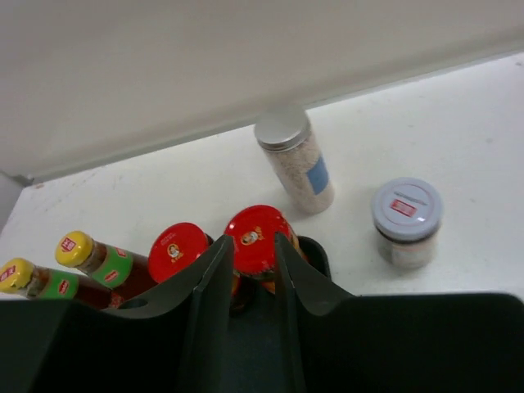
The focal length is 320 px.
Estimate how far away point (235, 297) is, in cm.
37.4
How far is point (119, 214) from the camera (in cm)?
57.7
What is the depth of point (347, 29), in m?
0.45
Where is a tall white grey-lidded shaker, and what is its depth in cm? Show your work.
Location: (295, 160)
Endpoints: (273, 170), (321, 152)
Span in pixels = √((321 − 273)² + (170 − 152)²) = 51 px
Physical span ≈ 5.7 cm
Distance from the camera = focal length × physical span ÷ span in pixels = 320 × 5.7 ÷ 51 = 35.8 cm
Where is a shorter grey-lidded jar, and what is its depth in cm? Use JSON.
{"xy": [407, 221], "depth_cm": 29.0}
